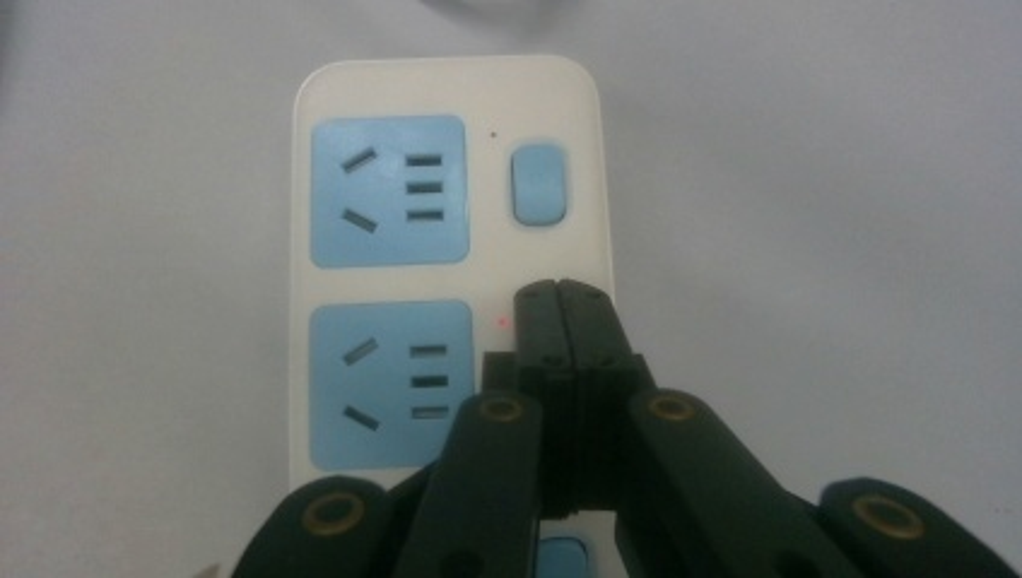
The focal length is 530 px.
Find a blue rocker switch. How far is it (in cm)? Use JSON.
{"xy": [538, 184], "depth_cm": 11.5}
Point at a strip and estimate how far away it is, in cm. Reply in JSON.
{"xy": [451, 90], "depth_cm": 11.9}
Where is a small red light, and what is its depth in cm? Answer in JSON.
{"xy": [502, 321], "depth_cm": 11.2}
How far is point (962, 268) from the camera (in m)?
0.147
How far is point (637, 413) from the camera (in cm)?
7.1
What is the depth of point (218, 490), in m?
0.134
